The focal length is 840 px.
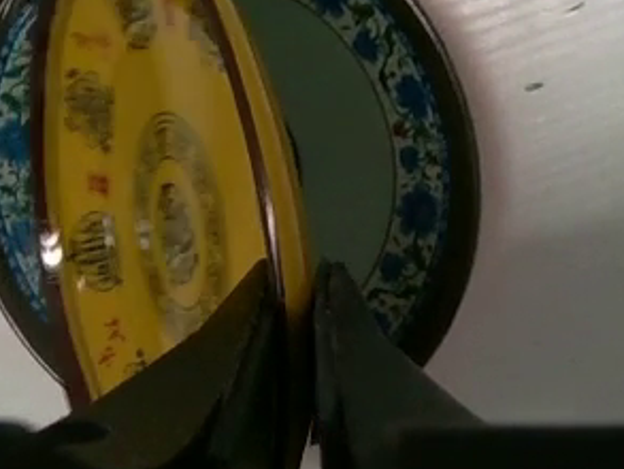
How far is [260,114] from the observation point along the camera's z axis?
13.5 centimetres

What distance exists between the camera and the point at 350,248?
0.700 feet

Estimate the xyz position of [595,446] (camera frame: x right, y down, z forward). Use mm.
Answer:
(12, 9, 35)

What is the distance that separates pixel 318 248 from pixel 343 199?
0.01 metres

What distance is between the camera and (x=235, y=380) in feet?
0.33

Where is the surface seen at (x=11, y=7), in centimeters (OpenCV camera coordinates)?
(-7.9, -6.0, 21.9)

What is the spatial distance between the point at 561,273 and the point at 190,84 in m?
0.11

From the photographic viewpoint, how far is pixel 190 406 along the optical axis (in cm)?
8.8

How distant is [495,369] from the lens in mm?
230

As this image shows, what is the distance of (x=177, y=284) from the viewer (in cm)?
18.4

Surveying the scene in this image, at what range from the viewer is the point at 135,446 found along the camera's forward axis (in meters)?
0.07

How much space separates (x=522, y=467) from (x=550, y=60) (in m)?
0.18

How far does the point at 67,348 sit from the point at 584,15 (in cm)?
14.7

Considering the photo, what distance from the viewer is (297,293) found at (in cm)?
12.8

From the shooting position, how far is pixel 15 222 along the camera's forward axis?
0.761ft

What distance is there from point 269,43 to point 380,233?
56mm

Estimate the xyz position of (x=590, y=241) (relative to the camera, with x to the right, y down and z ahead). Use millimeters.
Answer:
(72, 2, 214)

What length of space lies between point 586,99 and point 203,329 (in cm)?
13.3
